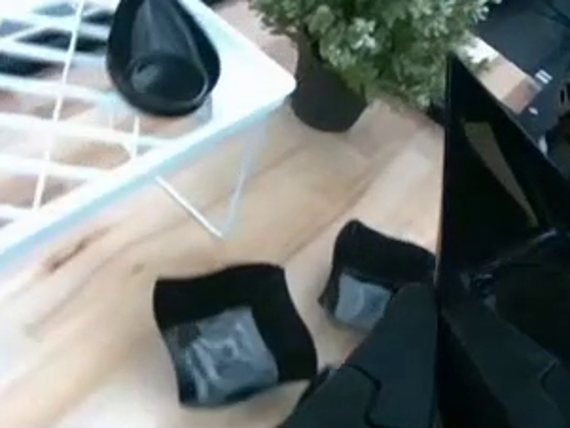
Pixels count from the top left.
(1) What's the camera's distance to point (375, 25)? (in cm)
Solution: 39.5 cm
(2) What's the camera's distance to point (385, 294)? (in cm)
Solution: 41.8 cm
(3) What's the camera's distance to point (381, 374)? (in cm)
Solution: 7.1 cm
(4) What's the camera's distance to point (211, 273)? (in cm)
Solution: 38.7 cm
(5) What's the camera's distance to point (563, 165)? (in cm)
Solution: 51.2 cm
